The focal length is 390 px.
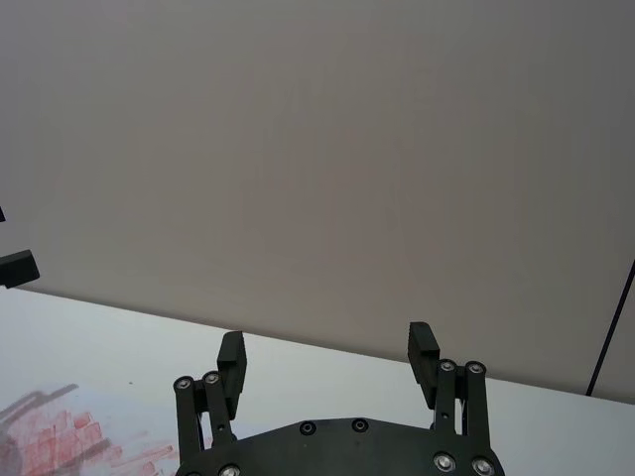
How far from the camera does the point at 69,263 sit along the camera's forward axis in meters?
0.495

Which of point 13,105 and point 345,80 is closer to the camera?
point 345,80

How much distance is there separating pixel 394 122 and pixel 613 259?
221 millimetres

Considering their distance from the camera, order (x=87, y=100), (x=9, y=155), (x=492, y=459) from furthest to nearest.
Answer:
(x=9, y=155) > (x=87, y=100) > (x=492, y=459)

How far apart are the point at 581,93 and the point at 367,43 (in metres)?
0.167

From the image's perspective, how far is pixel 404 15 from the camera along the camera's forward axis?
0.301 m

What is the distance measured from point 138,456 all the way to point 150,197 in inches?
9.86

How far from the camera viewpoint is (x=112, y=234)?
0.458 meters

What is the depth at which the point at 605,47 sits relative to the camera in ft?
0.901

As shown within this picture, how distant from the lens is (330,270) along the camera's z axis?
39.8cm

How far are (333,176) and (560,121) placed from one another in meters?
0.186

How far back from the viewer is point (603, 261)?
33.2 centimetres

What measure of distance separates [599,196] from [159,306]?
0.474 m

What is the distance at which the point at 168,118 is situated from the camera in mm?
385

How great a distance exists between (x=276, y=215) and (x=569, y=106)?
0.263 m

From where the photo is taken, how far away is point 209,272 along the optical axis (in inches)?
17.28

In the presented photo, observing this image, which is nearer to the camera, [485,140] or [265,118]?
[485,140]

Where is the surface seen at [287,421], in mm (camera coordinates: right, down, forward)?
(-29, 167, 352)

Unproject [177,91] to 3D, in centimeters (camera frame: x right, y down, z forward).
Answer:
(-13.7, -14.1, 37.2)

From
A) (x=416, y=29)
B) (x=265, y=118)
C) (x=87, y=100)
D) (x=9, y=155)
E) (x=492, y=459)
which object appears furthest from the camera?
(x=9, y=155)

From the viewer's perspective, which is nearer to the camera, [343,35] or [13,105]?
[343,35]

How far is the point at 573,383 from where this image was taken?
1.289 feet

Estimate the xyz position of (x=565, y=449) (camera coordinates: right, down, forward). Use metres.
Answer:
(0.213, 0.184, 0.334)
